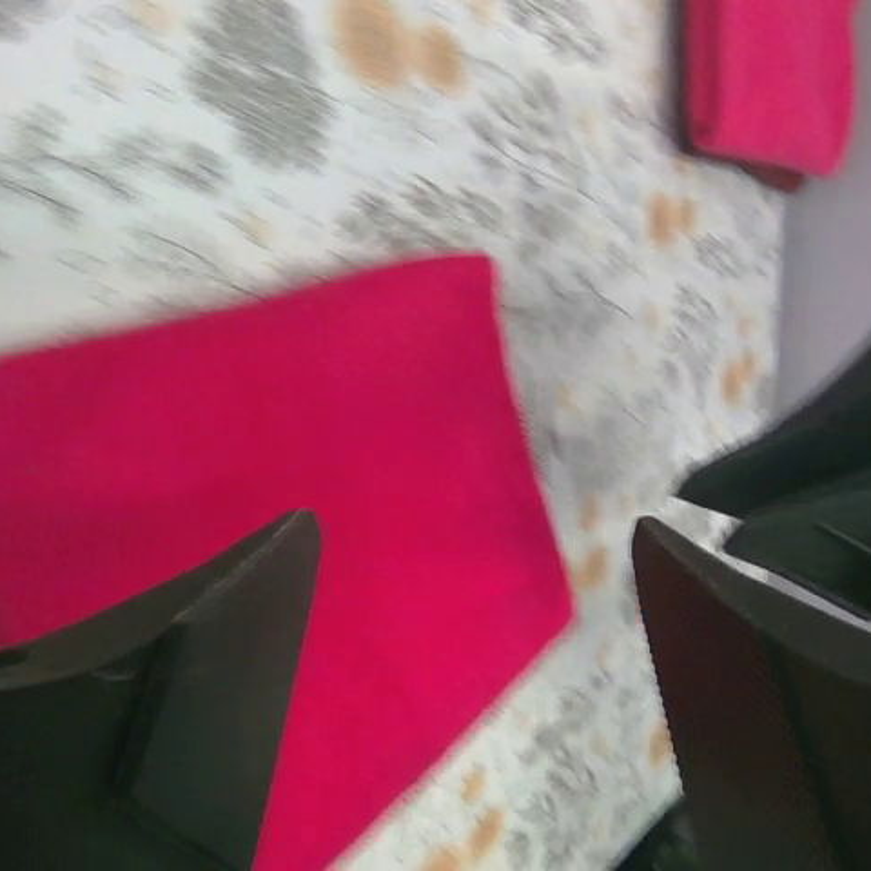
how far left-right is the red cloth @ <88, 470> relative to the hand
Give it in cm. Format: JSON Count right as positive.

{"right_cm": -11.6}

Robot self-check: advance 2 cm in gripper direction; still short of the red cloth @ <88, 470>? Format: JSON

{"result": true}

